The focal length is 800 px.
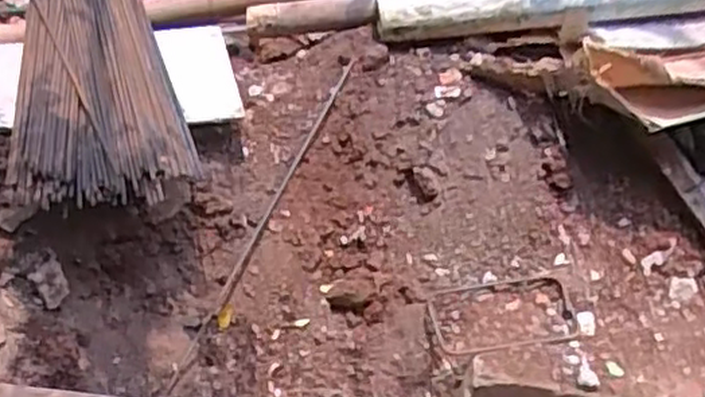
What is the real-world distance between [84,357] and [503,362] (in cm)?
73.3

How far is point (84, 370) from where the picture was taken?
4.375 ft

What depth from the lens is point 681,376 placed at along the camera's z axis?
1.613 metres

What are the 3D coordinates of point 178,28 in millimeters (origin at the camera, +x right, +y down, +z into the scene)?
(-396, -382, 1752)

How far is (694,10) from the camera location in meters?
1.754

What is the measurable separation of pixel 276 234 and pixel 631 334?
0.683 metres

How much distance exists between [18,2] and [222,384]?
1.800 m

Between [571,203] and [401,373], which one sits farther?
[571,203]

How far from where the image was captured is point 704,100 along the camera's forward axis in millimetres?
1589

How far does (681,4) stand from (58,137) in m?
1.247

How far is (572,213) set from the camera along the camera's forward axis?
1669mm

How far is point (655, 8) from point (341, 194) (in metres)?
0.716

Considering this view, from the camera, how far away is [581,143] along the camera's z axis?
5.455ft

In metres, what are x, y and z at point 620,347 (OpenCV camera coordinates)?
(0.470, 0.273, 1.591)

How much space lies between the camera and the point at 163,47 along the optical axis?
1.738 m

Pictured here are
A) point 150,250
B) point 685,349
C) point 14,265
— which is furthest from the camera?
point 685,349

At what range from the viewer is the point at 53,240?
4.421ft

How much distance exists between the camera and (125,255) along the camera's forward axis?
56.03 inches

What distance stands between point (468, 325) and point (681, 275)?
0.498 metres

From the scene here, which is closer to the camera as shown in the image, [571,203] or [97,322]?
[97,322]

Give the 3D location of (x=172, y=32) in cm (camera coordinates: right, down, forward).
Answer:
(-40.8, -37.4, 175.2)

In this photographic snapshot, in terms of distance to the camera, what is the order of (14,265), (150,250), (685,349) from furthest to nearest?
1. (685,349)
2. (150,250)
3. (14,265)

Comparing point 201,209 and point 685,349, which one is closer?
point 201,209
